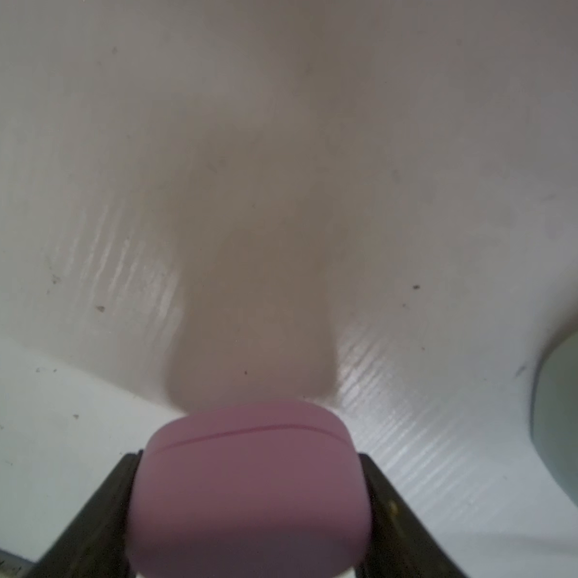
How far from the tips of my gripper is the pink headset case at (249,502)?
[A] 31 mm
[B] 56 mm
A
